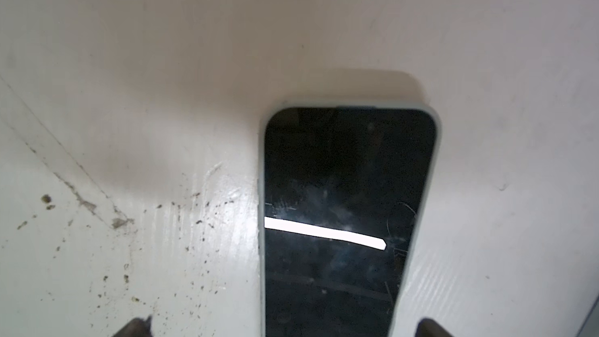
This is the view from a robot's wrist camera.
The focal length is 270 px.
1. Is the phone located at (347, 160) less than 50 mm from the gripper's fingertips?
no
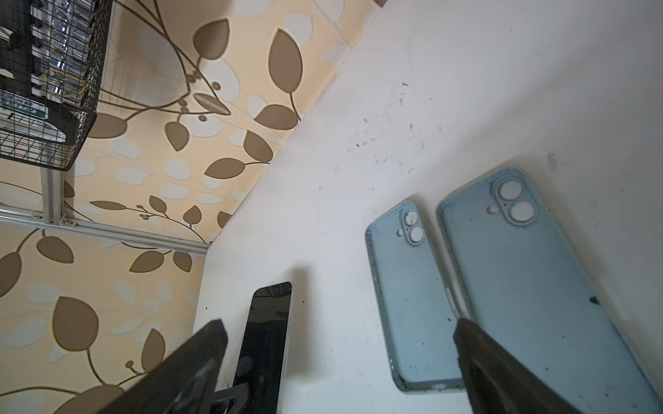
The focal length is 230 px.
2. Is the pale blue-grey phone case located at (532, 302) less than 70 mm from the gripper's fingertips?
no
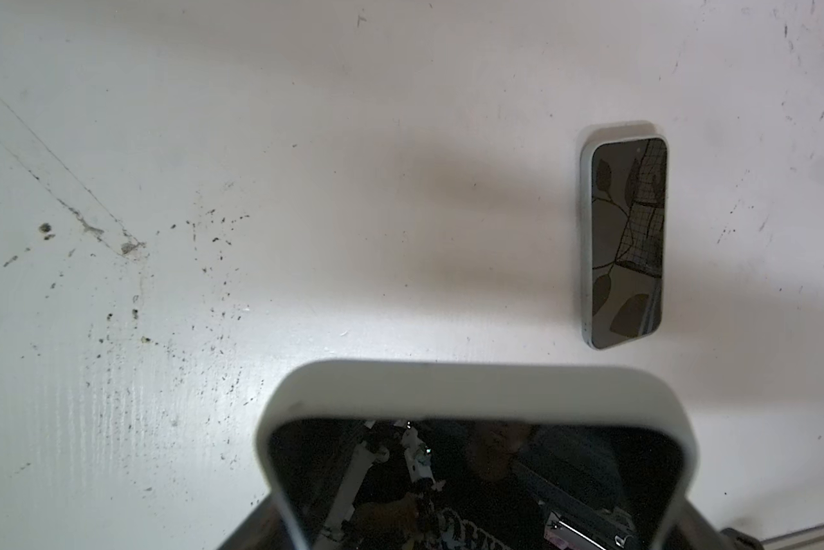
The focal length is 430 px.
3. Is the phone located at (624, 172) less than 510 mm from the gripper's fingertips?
yes
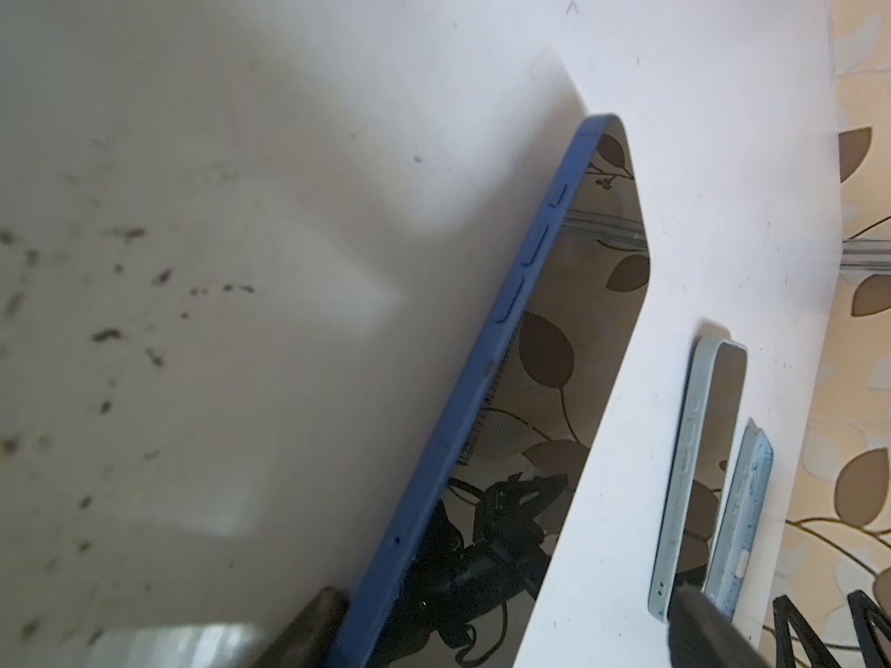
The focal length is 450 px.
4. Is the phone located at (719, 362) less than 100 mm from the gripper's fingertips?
no
